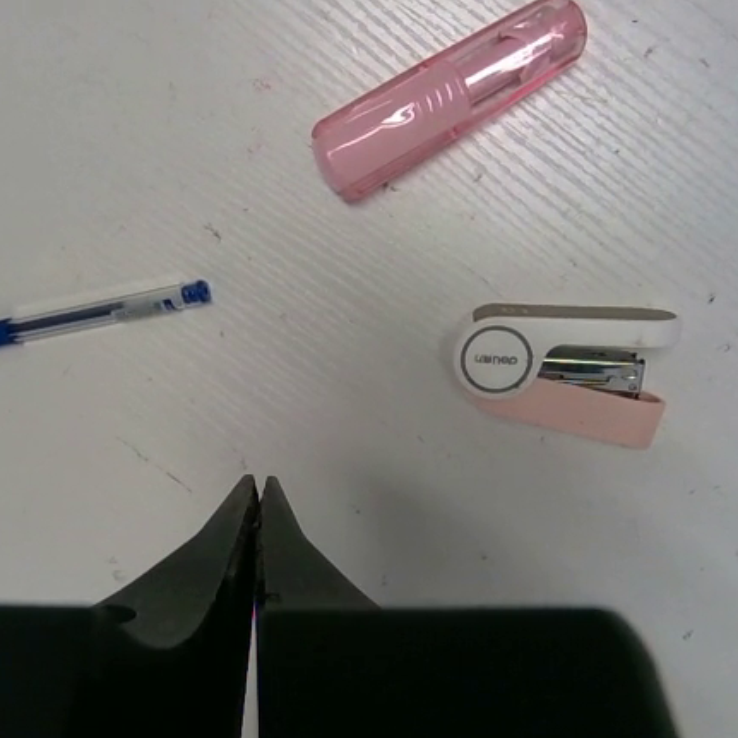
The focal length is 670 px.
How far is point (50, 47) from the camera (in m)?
0.237
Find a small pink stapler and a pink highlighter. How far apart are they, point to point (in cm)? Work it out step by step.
Small pink stapler: pixel (567, 372), depth ≈ 20.5 cm
Pink highlighter: pixel (451, 98), depth ≈ 20.0 cm
Difference across the image ≈ 9.0 cm
Depth difference = 20.5 - 20.0 = 0.5 cm
Straight-line distance = √(difference across the image² + depth difference²) = √(9.0² + 0.5²) = 9.0 cm
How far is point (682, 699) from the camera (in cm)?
24.5
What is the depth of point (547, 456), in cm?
23.3
